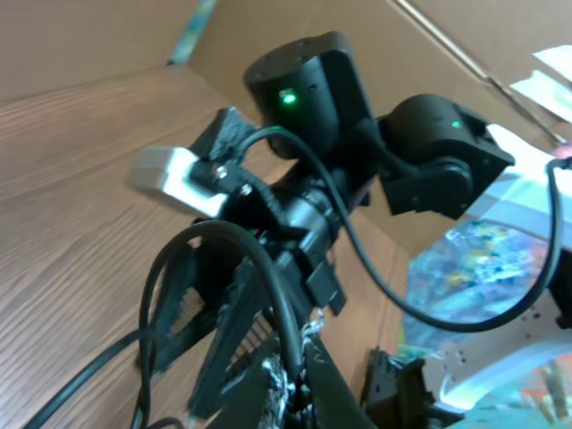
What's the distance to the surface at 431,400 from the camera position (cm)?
Approx. 46.3cm.
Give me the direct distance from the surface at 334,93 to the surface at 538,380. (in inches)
Approx. 49.3in.
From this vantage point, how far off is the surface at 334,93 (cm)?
Approx. 24.9cm.
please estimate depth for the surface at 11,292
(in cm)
Approx. 45.0cm.
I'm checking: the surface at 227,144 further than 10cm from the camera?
Yes.
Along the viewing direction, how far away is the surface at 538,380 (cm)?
Approx. 110.6cm.
